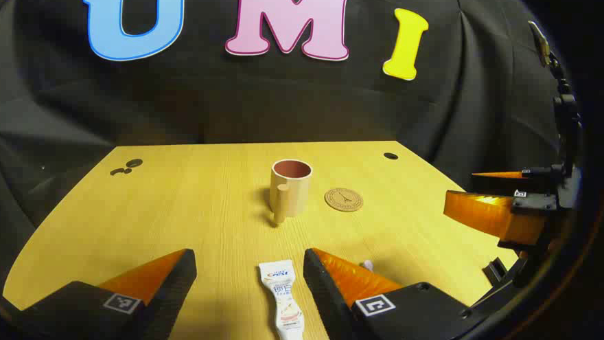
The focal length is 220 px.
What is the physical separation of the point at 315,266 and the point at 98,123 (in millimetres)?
783

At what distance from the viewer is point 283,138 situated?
73.4 centimetres

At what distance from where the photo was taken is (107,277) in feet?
0.662

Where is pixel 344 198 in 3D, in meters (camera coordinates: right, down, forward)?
(0.101, 0.073, 0.499)

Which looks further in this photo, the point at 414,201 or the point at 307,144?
the point at 307,144

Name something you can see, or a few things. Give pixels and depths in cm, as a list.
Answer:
- cup (289, 186): 38.9 cm
- round coaster (343, 199): 49.3 cm
- pale wooden desktop (198, 205): 40.4 cm
- toothpaste (283, 301): 25.1 cm

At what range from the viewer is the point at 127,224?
12.24 inches

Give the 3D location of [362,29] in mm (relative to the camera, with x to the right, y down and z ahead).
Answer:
(212, -462, 521)

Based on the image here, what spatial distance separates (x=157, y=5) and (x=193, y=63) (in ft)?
0.722

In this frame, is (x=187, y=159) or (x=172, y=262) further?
(x=187, y=159)

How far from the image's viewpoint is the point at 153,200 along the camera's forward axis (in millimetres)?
386

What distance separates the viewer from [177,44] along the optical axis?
0.410m

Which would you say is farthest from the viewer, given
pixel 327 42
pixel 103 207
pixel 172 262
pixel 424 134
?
pixel 424 134

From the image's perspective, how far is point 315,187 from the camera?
1.711 ft

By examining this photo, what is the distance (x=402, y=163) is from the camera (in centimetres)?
70.0

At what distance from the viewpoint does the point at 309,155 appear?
2.190 ft

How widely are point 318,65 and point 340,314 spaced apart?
2.120ft

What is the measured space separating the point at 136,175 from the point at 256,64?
471mm
